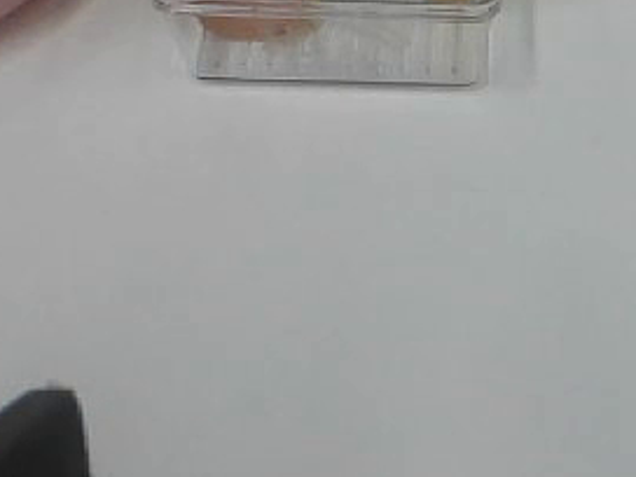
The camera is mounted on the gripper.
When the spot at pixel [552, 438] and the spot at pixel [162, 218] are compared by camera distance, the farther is the spot at pixel [162, 218].
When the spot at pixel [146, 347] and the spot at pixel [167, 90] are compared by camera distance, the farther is the spot at pixel [167, 90].
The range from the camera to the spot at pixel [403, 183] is 44.2 centimeters.
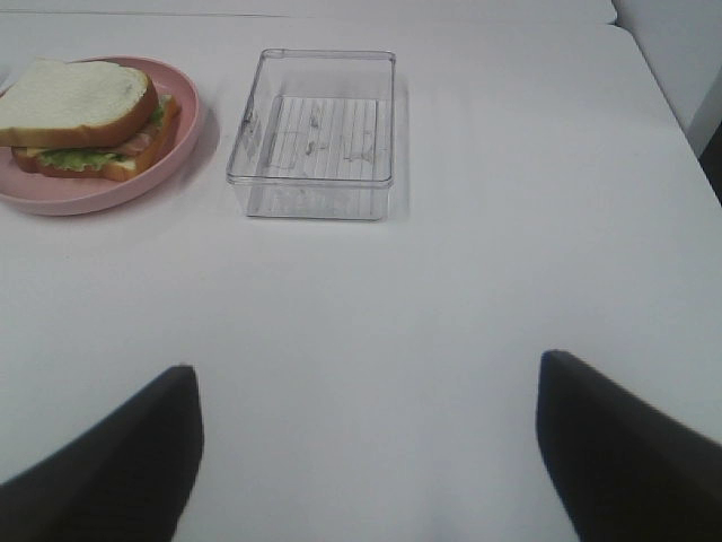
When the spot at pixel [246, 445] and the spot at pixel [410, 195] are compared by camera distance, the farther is the spot at pixel [410, 195].
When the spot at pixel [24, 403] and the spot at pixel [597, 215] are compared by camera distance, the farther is the spot at pixel [597, 215].
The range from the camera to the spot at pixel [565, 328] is 40.7 centimeters.
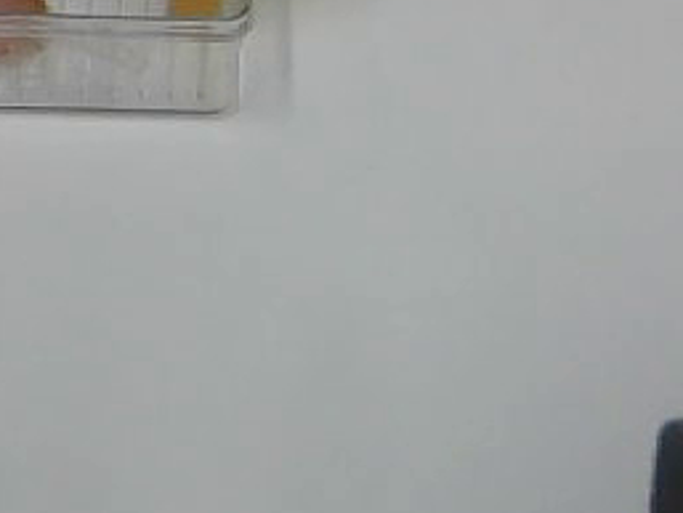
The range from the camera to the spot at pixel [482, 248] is 44.4 centimeters.
